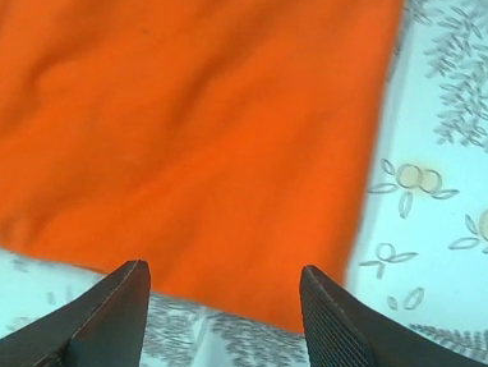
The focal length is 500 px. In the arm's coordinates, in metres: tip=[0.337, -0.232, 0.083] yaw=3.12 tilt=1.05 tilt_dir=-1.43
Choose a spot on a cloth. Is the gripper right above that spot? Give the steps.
Cloth: pixel (88, 85)
Going straight down, the gripper lands at: (256, 278)
Offset right in the picture: about -0.073 m
Offset up in the picture: about 0.084 m
Picture right, in the arm's axes = (cos(yaw), sin(yaw)) = (cos(3.12), sin(3.12)) = (-1.000, 0.022)
Picture up, in the arm's axes = (-sin(yaw), cos(yaw)) = (-0.022, -1.000)
Move = offset right * picture right + offset up * picture up = -0.073 * (-1.000, 0.022) + 0.084 * (-0.022, -1.000) = (0.071, -0.086) m
New position = tip + move = (0.337, -0.232) + (0.071, -0.086) = (0.408, -0.318) m
Length of the move = sqrt(0.071^2 + (-0.086)^2) = 0.112 m
Lined up (within 0.02 m)? 0.112 >= 0.02, so no
